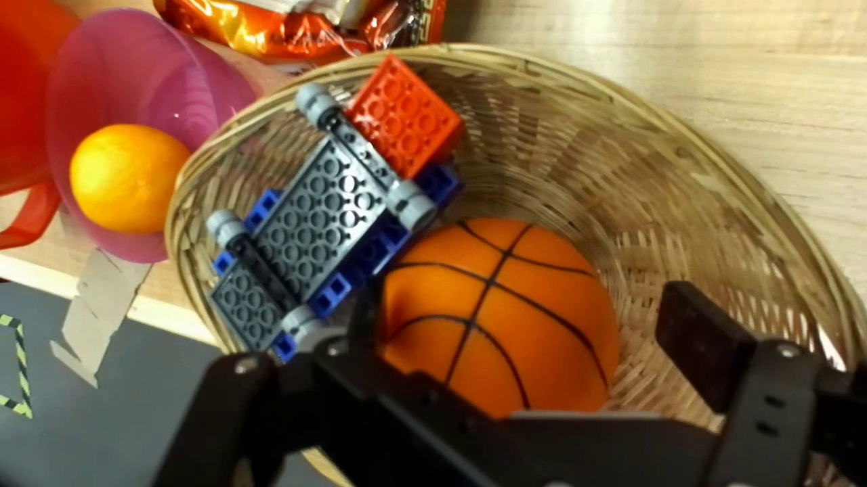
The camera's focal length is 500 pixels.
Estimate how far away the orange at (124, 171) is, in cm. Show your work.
Real span: about 5.1 cm
Opposite edges: (105, 228), (141, 125)
Apparent span = sqrt((141 - 105)^2 + (228 - 125)^2) = 109 px
Distance = focal length * real span / apparent span = 500 * 5.1 / 109 = 23.4 cm
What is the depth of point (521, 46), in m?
0.205
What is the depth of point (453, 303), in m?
0.142
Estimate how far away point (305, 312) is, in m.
0.162
